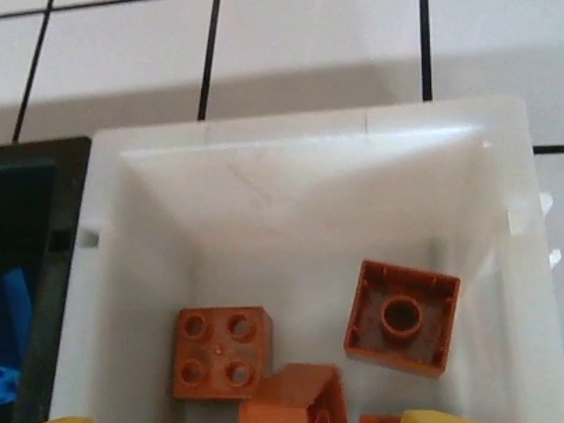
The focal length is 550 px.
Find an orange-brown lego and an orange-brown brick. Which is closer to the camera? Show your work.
Orange-brown lego: at (402, 310), depth ~ 18.3 cm
Orange-brown brick: at (293, 419), depth ~ 15.7 cm
Comparison: 15.7 < 18.3
Closer to the camera: orange-brown brick
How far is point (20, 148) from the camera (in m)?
0.174
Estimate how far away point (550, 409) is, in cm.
11.5
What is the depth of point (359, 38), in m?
0.250
